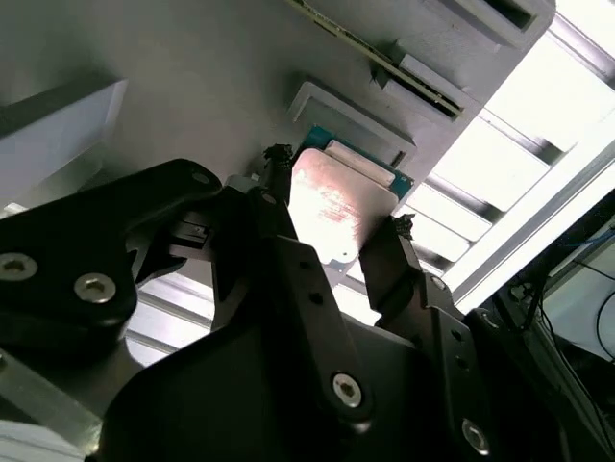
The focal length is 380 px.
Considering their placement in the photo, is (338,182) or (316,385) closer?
(316,385)

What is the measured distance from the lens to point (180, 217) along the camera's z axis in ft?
0.326

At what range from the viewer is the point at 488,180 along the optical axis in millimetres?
194

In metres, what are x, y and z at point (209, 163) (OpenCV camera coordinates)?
(-0.047, -0.032, 0.186)

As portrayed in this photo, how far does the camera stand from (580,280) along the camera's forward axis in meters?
1.112

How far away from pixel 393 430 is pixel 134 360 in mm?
47

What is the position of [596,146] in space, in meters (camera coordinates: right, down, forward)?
(0.141, -0.040, 0.183)

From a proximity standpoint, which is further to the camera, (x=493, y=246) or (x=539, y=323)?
(x=539, y=323)

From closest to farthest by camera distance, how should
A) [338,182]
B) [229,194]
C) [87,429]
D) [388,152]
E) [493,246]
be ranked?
[87,429] → [229,194] → [338,182] → [388,152] → [493,246]

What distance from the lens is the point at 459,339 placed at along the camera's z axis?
0.306 feet

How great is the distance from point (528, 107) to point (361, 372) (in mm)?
162

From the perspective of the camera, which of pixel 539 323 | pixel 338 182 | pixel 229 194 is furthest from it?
pixel 539 323

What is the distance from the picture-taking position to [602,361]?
1.446 m

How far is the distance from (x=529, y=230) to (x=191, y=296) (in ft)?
0.674

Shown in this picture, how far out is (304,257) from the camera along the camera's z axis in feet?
0.290

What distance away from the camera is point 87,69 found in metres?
0.164

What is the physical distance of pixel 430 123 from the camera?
17.2cm

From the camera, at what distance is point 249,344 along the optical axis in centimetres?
7.2

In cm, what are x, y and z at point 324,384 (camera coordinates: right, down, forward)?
(0.3, 2.5, 6.1)

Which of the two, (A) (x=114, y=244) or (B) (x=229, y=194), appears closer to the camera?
(A) (x=114, y=244)

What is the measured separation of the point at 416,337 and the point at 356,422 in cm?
4.4

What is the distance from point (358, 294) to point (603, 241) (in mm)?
1108

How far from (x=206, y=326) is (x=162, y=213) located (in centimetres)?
18.7
